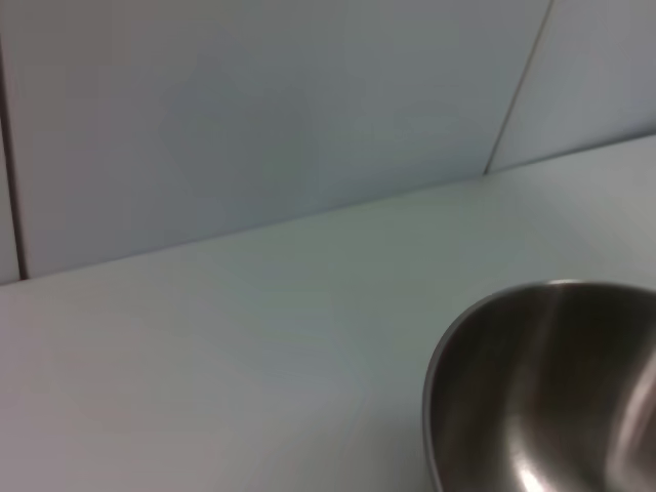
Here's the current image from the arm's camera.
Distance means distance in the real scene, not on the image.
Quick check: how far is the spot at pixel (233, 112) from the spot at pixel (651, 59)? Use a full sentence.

The 3D distance between the spot at pixel (233, 112) and the spot at pixel (651, 59) comes to 49.6 cm.

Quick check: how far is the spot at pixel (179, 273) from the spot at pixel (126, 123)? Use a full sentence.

The 3D distance between the spot at pixel (179, 273) and the spot at pixel (126, 123) comes to 10.0 cm.

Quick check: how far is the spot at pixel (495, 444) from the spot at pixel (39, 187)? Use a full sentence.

The 3D distance between the spot at pixel (495, 444) and the spot at pixel (39, 187) comes to 27.2 cm.

